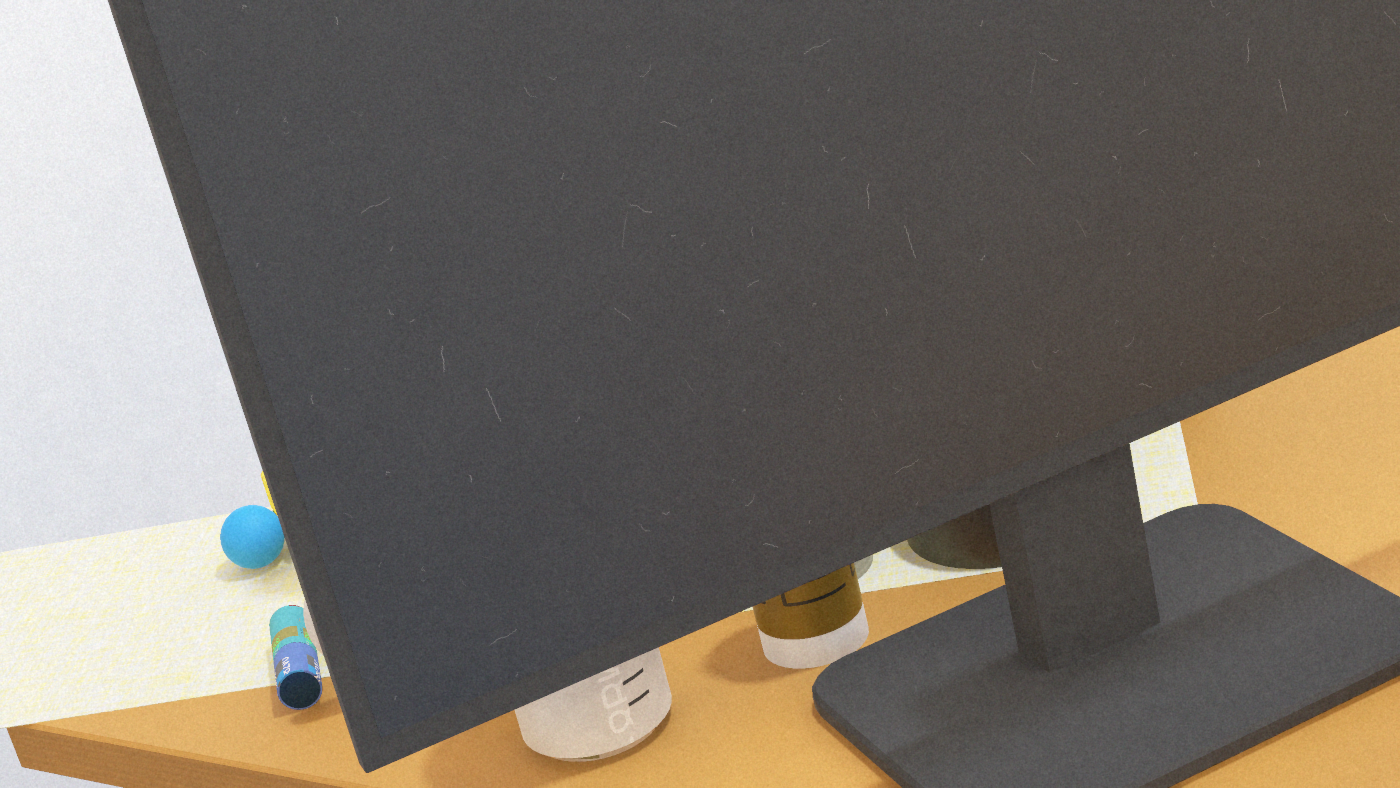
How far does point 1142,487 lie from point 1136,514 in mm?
157

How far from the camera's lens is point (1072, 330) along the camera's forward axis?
980mm

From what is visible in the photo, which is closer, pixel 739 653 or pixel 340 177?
pixel 340 177

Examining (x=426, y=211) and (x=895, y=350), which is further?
(x=895, y=350)

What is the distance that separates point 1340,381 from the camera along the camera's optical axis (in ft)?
4.071

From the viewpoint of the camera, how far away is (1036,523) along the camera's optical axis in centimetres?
101.3

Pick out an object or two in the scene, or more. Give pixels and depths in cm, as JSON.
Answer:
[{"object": "ball", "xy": [252, 536], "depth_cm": 130.4}]

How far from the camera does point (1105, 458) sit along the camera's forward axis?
101.8 centimetres

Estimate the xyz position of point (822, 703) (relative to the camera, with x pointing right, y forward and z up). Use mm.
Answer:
(52, 1058, -130)

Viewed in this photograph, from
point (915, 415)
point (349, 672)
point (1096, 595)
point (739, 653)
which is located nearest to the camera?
point (349, 672)

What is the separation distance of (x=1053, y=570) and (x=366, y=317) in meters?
0.322

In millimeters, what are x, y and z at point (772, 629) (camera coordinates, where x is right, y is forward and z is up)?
(32, 1105, -104)

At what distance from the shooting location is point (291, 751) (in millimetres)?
1142

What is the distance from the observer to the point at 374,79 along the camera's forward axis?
83.4 cm

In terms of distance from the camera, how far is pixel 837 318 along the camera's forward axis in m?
0.935

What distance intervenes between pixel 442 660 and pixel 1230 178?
1.188 ft

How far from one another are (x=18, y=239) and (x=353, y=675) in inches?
29.87

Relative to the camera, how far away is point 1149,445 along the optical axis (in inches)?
48.18
